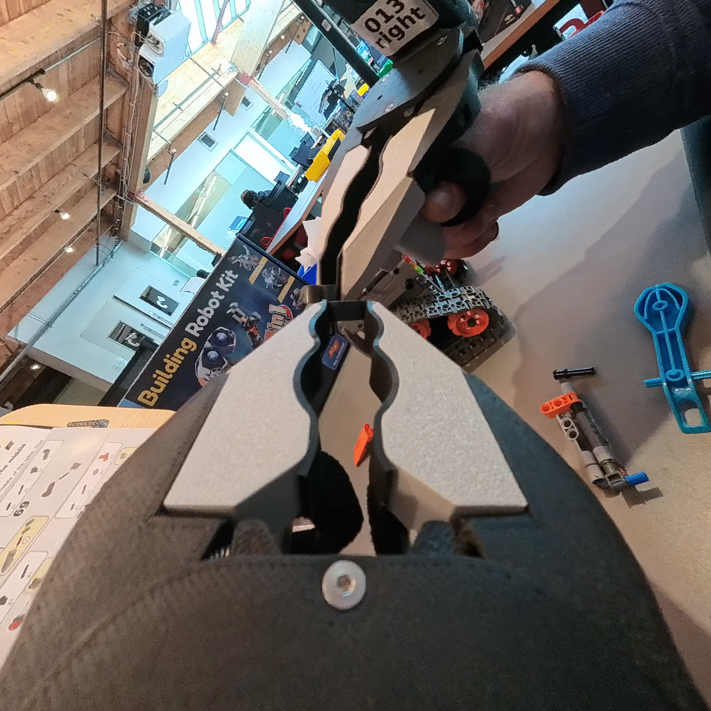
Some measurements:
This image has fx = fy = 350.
How far from the camera would you say the surface at (356, 489) is, in centimetres?
=> 36.3 cm
How far from the camera would you say the surface at (501, 114) is, in centimetres?
=> 18.8 cm
How far from the camera would you say the surface at (614, 218) is, in centimetres?
=> 29.2 cm
